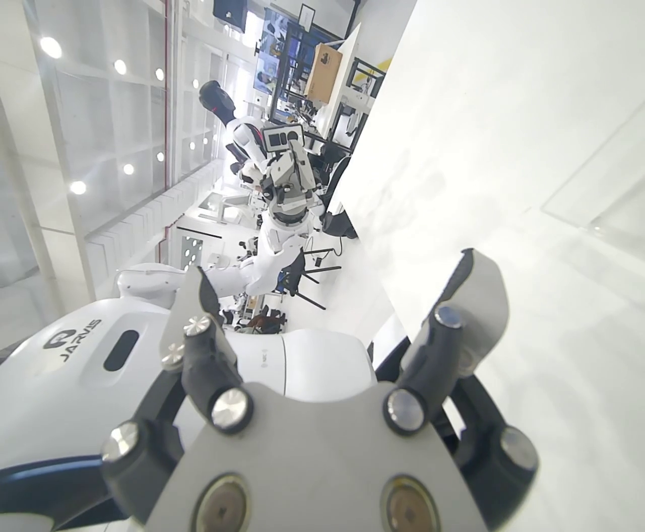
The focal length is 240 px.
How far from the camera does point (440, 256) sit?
268 mm

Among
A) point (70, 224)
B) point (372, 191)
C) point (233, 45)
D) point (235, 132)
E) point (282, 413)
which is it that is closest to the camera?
point (282, 413)

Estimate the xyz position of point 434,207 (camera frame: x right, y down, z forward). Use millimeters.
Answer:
(142, -62, 300)

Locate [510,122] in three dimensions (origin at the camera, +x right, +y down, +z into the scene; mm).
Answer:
(183, -131, 226)

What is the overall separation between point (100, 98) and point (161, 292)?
14.957 ft

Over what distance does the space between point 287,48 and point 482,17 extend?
2.455 m

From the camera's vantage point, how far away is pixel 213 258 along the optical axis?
5.386m

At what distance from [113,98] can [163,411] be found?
16.973 ft

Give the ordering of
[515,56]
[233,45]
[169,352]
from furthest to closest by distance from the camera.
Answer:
1. [233,45]
2. [515,56]
3. [169,352]

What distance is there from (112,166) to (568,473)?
529.2 centimetres

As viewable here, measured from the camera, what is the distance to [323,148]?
9.084 ft

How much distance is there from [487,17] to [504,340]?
1.286 feet

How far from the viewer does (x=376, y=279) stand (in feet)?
5.520

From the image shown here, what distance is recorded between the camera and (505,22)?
0.853 feet

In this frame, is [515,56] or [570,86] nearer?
[570,86]

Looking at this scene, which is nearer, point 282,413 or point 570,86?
point 282,413

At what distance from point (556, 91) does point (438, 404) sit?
0.275 meters

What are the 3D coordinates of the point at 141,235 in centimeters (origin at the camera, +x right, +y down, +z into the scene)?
(-349.4, -36.2, 422.2)

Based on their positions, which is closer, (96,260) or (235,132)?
(235,132)

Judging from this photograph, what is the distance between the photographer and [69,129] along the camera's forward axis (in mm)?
2958

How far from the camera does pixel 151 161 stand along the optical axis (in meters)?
4.324

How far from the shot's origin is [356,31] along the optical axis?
1255 mm

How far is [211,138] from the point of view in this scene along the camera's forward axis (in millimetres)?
5432
